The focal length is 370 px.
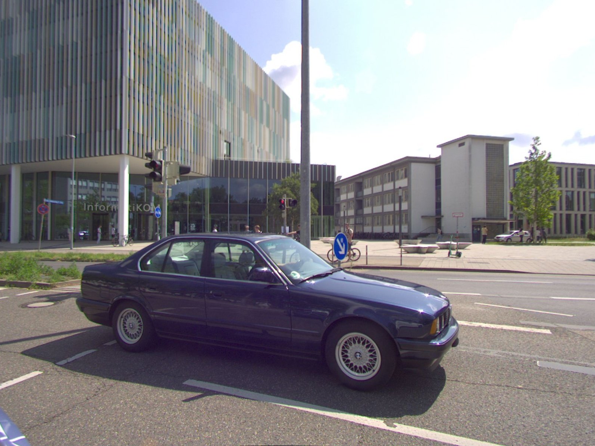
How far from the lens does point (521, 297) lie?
8373 mm

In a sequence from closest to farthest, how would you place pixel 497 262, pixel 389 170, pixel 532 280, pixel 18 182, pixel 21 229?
pixel 532 280 → pixel 497 262 → pixel 18 182 → pixel 21 229 → pixel 389 170

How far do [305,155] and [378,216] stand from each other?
178 ft

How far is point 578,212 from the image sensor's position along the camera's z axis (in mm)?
65603

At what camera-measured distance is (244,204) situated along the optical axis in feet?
156

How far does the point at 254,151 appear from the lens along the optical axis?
59035 millimetres

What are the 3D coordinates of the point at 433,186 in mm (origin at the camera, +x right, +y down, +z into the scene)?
(19031, -5100, 53223)

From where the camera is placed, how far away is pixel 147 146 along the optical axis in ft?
116

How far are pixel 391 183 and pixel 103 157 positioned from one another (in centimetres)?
3976

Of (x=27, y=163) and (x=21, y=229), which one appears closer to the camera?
(x=27, y=163)

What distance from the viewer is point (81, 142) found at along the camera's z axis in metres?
34.1

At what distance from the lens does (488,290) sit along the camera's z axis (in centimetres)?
955

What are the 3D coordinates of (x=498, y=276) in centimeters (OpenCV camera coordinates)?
(709, 185, 1343)

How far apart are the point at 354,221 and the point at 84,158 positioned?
1848 inches

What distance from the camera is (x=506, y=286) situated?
10667 mm

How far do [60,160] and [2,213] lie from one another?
16.7 meters

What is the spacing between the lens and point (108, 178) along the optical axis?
45.9 m

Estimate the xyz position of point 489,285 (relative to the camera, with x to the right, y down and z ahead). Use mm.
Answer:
(5322, 1702, 10554)

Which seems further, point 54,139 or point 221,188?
point 221,188

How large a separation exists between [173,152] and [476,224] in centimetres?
3716

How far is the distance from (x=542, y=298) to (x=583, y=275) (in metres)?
7.98

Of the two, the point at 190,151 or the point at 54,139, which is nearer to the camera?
the point at 54,139

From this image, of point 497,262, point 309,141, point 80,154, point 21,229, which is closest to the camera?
point 309,141
